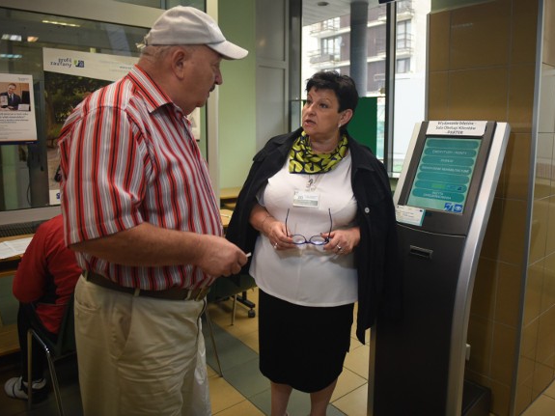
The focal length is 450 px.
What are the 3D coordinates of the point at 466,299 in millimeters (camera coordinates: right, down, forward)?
(724, 351, 1744)

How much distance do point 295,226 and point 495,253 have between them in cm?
103

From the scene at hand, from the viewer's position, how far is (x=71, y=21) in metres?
2.87

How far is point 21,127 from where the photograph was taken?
2.69 m

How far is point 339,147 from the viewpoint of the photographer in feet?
5.74

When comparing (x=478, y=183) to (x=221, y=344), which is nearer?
(x=478, y=183)

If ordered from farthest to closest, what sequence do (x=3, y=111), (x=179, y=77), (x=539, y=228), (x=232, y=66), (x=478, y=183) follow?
(x=232, y=66) → (x=3, y=111) → (x=539, y=228) → (x=478, y=183) → (x=179, y=77)

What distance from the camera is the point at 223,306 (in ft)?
11.8

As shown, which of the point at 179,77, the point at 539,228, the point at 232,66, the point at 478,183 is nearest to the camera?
the point at 179,77

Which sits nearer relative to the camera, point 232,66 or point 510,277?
point 510,277

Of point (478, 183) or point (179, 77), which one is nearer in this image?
point (179, 77)

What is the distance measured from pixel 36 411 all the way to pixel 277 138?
71.2 inches

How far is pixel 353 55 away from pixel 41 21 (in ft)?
10.0

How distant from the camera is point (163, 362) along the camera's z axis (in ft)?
3.97

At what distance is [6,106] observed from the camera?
2623mm

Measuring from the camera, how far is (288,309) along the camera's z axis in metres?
1.72

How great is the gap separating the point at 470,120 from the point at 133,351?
1744mm

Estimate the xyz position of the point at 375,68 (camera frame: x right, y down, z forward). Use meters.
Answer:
(0.99, -1.41, 4.58)

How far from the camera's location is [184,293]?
1230mm

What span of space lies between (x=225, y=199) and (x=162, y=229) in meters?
3.32

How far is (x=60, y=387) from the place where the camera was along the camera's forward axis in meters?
2.44

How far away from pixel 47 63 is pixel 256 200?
186 cm

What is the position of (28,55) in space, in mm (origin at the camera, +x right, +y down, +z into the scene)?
(-1510, -924, 2721)
